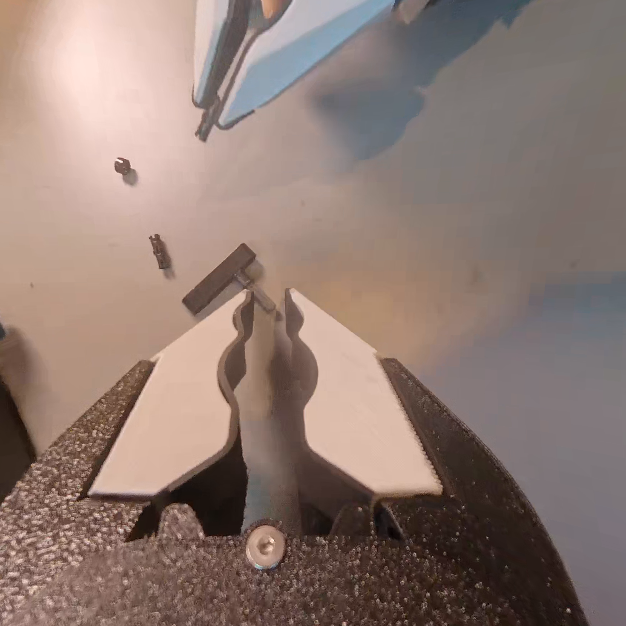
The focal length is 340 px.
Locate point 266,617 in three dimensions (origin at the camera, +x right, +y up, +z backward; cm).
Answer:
(-0.6, -4.0, -4.2)

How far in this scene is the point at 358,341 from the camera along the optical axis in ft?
0.35

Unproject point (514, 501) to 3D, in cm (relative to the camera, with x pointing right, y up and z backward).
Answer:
(3.6, -3.5, -6.6)

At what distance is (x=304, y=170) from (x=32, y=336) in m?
0.15

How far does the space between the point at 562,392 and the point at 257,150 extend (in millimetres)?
175

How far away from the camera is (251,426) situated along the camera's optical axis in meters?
0.15

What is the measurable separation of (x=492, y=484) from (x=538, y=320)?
0.384 ft

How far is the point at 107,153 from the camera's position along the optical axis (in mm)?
163

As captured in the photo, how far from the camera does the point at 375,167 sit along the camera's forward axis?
0.561 ft

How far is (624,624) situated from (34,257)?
0.29 metres

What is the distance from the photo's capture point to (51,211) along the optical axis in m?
0.16

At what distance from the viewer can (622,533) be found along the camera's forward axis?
5.85 inches

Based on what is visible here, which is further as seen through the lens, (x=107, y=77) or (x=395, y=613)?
(x=107, y=77)

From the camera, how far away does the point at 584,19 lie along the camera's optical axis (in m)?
0.19

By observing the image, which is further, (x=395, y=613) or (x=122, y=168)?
(x=122, y=168)

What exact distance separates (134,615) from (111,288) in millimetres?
143

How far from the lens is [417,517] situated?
0.06 m

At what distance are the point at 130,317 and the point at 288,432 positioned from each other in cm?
8.9

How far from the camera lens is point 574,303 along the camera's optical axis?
0.17 metres

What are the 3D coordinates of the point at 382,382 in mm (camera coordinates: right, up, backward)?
(17, -18, -91)
